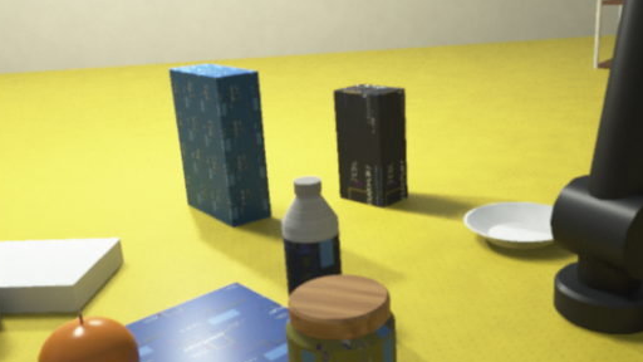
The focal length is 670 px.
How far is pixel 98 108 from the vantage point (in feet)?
6.72

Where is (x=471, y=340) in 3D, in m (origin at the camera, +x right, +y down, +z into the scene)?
(0.147, 0.155, 0.644)

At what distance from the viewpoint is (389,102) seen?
99.9cm

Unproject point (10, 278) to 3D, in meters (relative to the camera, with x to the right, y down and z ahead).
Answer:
(-0.351, 0.111, 0.788)

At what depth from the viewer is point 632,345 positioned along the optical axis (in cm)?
61.2

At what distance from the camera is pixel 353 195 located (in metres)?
1.06

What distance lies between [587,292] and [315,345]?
0.35 m

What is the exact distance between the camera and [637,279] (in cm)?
64.0

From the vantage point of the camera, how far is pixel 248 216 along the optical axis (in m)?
1.00

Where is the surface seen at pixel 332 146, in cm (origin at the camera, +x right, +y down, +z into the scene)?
(2.5, -7.3, 142.7)

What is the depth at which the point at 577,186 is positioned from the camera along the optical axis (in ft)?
2.17

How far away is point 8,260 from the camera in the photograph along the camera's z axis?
0.84 meters

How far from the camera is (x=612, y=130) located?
0.62 meters
